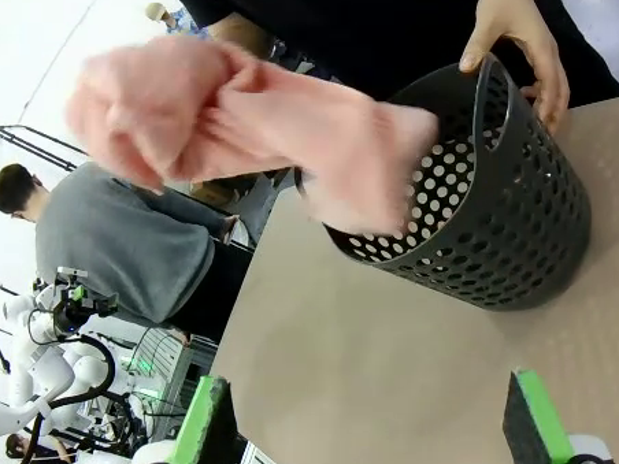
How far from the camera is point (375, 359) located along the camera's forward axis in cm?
70.0

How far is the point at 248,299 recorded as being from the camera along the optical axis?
122.1cm

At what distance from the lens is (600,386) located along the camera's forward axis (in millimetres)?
393

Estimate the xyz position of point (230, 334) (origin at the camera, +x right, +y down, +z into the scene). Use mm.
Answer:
(-200, 256, 1219)

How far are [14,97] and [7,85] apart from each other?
0.113 meters

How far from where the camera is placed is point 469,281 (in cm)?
44.4

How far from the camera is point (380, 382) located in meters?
0.669

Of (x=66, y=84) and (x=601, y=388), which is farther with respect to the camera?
(x=66, y=84)

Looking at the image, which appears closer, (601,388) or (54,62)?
(601,388)

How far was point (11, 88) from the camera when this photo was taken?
10.161 feet

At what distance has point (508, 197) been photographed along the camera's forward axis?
0.385 metres

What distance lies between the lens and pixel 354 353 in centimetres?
75.3

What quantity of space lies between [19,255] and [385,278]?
130.73 inches

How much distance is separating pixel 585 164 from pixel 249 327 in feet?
2.714

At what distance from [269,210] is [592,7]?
9.554 ft

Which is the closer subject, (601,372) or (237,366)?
(601,372)

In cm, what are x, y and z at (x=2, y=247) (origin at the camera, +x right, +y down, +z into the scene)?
(-225.4, 8.7, 314.2)
